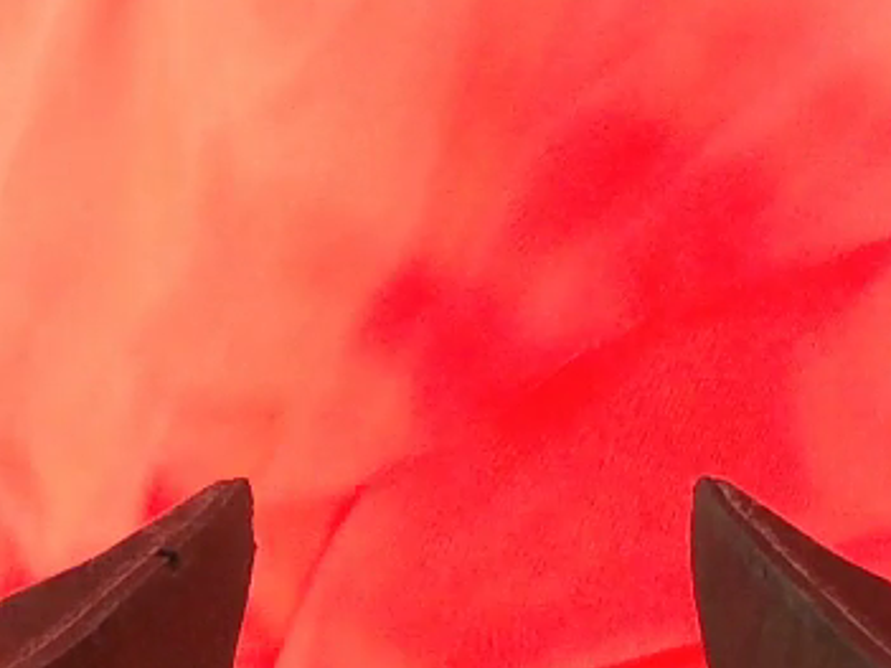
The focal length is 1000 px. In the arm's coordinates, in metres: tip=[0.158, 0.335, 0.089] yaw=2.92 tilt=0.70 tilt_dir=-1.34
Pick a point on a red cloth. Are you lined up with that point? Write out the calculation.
Red cloth: pixel (468, 148)
Going straight down, the gripper lands at: (581, 391)
Error right in the image ≈ -0.026 m
Error up in the image ≈ 0.050 m
Image right, in the arm's axes = (cos(yaw), sin(yaw)) = (cos(2.92), sin(2.92)) = (-0.976, 0.220)
Image up, in the arm's axes = (-sin(yaw), cos(yaw)) = (-0.220, -0.976)
Move = error right * image right + error up * image up = -0.026 * (-0.976, 0.220) + 0.050 * (-0.220, -0.976) = (0.014, -0.055) m
New position = tip + move = (0.158, 0.335) + (0.014, -0.055) = (0.172, 0.280) m
Distance to move = sqrt(0.014^2 + (-0.055)^2) = 0.057 m
Lined up (within 0.02 m)? 0.057 >= 0.02, so no
